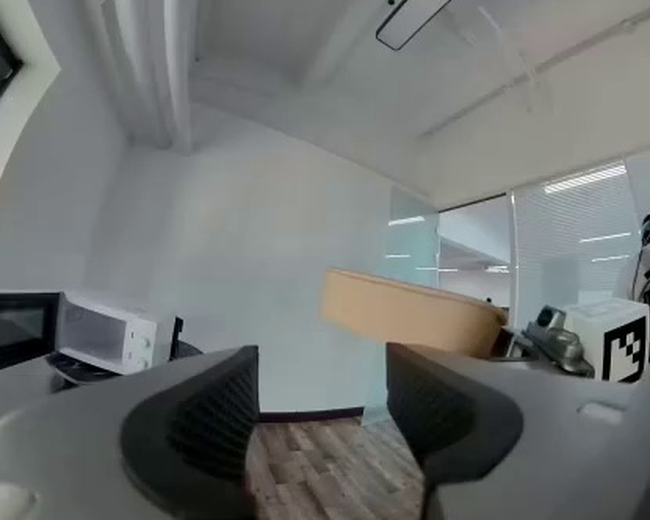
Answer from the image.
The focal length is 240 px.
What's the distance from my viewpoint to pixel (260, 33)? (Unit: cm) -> Approximately 156.1 cm.
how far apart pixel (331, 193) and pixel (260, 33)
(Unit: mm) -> Approximately 1695 mm.
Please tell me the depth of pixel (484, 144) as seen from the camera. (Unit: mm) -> Approximately 2123 mm.
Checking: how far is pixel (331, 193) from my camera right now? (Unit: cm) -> Approximately 208.5 cm.
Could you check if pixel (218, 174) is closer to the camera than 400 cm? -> Yes.
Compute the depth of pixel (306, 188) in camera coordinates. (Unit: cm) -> Approximately 198.7 cm.
